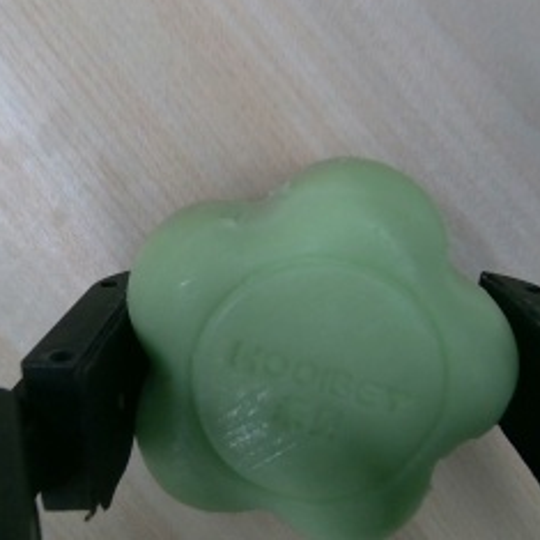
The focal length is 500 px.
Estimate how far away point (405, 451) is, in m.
0.067
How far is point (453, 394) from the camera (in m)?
0.066
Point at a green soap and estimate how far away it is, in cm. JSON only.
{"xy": [329, 348], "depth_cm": 6.4}
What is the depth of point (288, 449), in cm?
6.7
